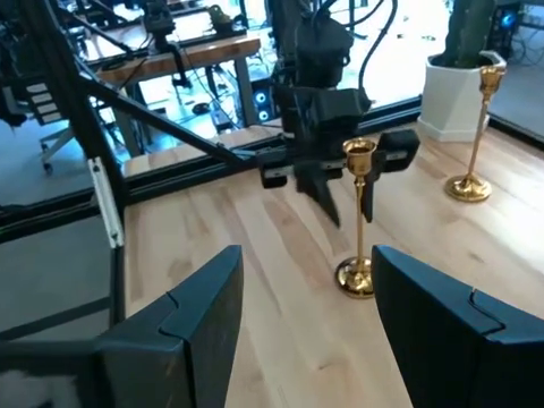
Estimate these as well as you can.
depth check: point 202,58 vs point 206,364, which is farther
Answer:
Point 202,58 lies farther out.
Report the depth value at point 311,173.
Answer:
409mm, roughly.
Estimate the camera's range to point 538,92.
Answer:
It's roughly 2689mm from the lens.
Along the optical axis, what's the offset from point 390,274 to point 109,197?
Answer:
Point 109,197 is 524mm farther back.
